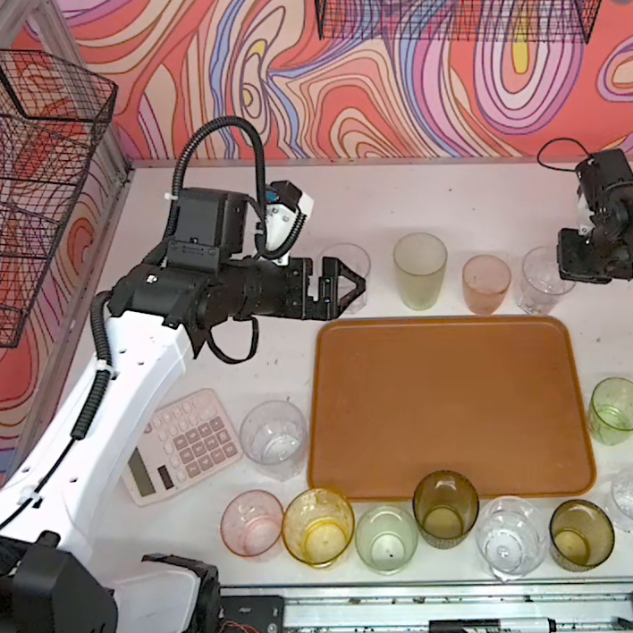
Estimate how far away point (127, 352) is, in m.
0.50
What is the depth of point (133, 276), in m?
0.56
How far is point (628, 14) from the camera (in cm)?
103.2
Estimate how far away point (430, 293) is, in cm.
100.5
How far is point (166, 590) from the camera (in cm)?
59.9
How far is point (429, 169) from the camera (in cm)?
125.9
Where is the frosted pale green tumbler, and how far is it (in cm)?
(422, 257), 96.6 cm
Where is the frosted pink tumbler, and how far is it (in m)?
(485, 278), 1.018 m
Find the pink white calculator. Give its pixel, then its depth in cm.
(191, 438), 88.1 cm
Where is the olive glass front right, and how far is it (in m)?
(581, 536), 0.816 m
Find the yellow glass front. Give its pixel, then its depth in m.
(318, 526), 0.824 m
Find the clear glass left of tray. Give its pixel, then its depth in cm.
(273, 435), 89.6 cm
